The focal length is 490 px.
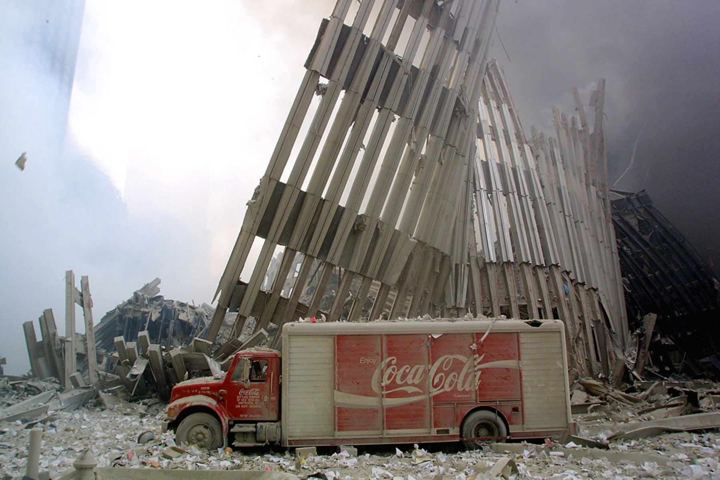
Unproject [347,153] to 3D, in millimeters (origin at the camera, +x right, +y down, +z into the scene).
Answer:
(-395, -2720, 15344)

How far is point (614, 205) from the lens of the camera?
31.4 meters

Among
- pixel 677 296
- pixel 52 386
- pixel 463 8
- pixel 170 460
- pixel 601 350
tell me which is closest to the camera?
pixel 170 460

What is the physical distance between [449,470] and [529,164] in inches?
804

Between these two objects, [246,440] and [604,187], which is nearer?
[246,440]

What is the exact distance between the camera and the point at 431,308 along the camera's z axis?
19.9 m

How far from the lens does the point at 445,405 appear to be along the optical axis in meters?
9.24

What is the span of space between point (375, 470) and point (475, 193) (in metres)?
17.2

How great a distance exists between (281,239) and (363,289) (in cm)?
345

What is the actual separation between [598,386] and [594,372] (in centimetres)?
454

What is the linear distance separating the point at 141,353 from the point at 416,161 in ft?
34.9

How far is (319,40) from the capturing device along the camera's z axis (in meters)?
15.2

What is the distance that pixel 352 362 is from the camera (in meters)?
9.20

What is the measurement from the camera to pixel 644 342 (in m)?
24.1

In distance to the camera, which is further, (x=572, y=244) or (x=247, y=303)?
(x=572, y=244)

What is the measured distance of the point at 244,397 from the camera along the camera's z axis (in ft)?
29.8

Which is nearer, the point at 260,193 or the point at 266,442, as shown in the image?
the point at 266,442

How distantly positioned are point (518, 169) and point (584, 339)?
8573 millimetres

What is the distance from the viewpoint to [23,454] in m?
7.79

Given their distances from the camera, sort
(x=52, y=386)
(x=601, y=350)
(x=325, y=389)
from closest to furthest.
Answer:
(x=325, y=389) → (x=52, y=386) → (x=601, y=350)

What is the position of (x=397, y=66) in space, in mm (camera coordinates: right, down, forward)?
(1275, -5855, 16516)

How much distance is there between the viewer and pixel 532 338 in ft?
31.1

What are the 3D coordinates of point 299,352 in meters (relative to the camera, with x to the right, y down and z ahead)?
(-1.15, 2.11, 9.23)
